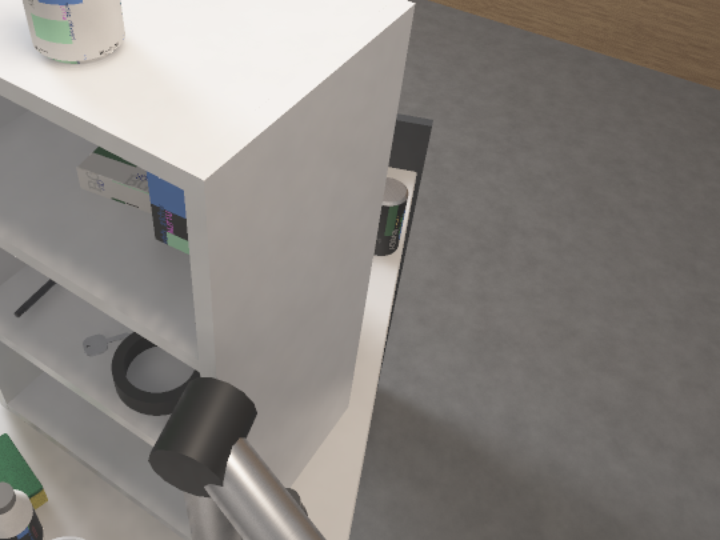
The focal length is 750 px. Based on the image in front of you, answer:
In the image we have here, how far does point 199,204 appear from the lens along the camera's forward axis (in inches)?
17.59

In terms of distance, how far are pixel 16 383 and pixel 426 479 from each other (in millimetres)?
1082

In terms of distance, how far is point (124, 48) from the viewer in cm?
51.4

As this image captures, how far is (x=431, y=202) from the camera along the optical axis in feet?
8.019

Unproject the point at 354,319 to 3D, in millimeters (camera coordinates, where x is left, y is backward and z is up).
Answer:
(7, -861, -56)

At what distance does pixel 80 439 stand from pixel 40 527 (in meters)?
0.122

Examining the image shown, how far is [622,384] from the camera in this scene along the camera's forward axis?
203.8cm

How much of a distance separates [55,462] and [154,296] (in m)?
0.447

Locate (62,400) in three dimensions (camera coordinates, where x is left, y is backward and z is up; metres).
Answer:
(0.396, -0.978, -0.174)

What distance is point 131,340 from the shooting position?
2.591ft

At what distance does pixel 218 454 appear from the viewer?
0.506 meters

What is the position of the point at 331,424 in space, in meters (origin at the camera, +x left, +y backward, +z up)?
(0.039, -0.997, -0.203)

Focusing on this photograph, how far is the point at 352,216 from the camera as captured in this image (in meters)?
0.694

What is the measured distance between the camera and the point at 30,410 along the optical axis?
963mm

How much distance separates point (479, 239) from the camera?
235.0cm
